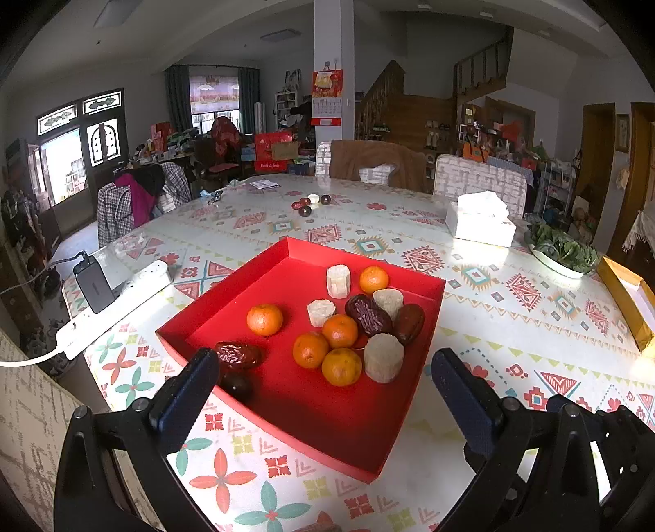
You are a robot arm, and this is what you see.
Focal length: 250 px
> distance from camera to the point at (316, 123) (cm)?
It's 233.2 centimetres away.
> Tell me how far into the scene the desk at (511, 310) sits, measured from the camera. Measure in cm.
Roughly 27.0 centimetres.
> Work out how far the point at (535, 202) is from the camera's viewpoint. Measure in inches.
It's roughly 104.1 inches from the lens.
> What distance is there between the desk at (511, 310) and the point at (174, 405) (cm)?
My estimate is 36.4 centimetres.
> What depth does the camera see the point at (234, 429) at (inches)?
6.5 inches from the camera.
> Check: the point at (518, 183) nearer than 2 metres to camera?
Yes.
